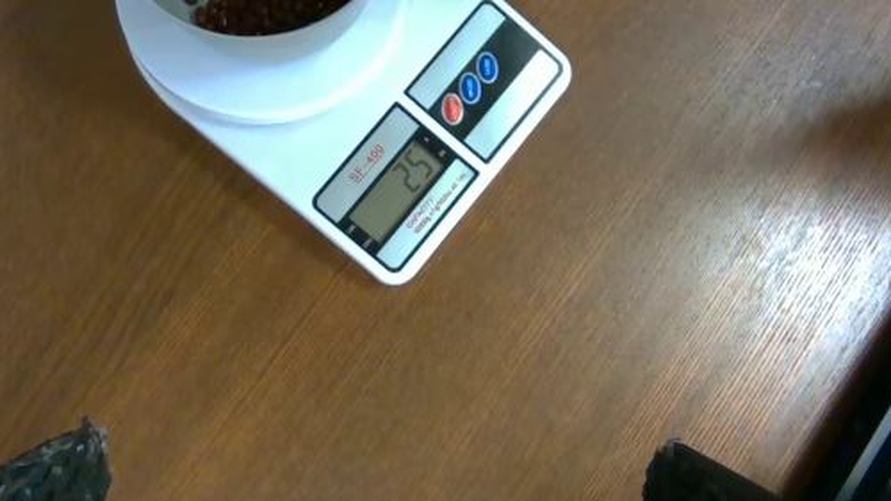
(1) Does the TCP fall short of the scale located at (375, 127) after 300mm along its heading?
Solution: no
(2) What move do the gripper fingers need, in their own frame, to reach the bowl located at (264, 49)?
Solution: Should be 50mm left, 47mm up and 187mm forward.
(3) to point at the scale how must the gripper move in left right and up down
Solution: 5mm left and 7mm up, roughly.
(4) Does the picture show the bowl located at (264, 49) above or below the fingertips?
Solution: The bowl located at (264, 49) appears above the fingertips in the picture.
